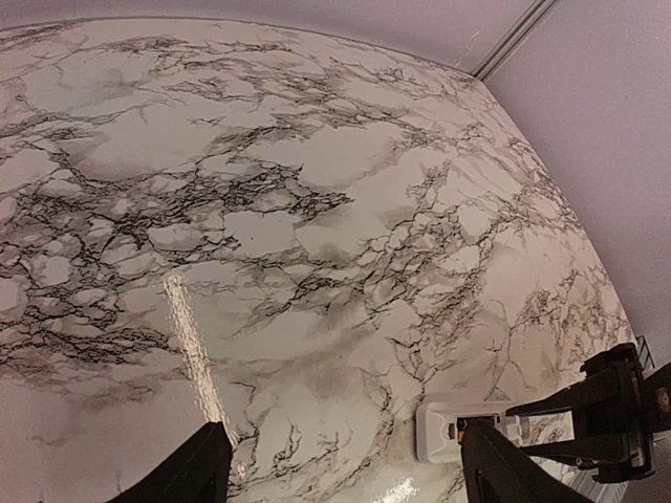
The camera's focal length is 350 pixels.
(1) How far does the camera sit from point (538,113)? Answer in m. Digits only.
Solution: 0.683
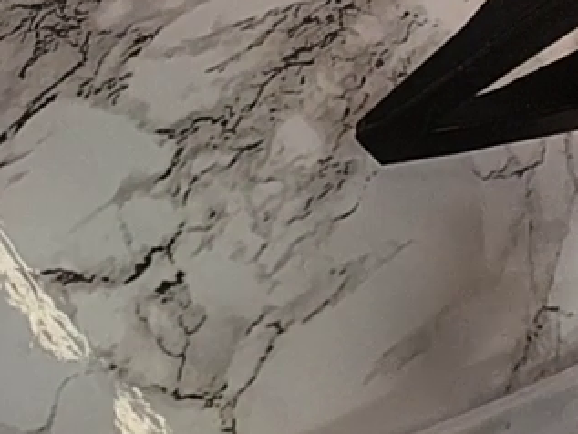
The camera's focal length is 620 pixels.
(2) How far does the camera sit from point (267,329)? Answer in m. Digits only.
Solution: 0.127
